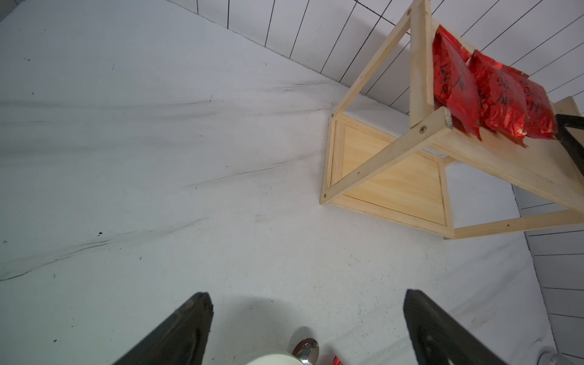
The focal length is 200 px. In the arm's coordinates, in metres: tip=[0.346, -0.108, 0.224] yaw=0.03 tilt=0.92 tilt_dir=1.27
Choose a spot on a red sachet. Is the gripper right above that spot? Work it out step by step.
Red sachet: pixel (455, 86)
Going straight down, the gripper lands at: (241, 281)
Error right in the image ≈ 0.132 m
Error up in the image ≈ 0.149 m
Image right, in the arm's axes = (cos(yaw), sin(yaw)) = (cos(0.03), sin(0.03)) = (1.000, 0.030)
Image up, in the arm's axes = (-sin(yaw), cos(yaw)) = (-0.030, 1.000)
Move = error right * image right + error up * image up = 0.132 * (1.000, 0.030) + 0.149 * (-0.030, 1.000) = (0.128, 0.153) m
New position = tip + move = (0.346, -0.108) + (0.128, 0.153) = (0.474, 0.045) m
Distance to move = sqrt(0.128^2 + 0.153^2) = 0.199 m
Lined up (within 0.02 m)? 0.199 >= 0.02, so no
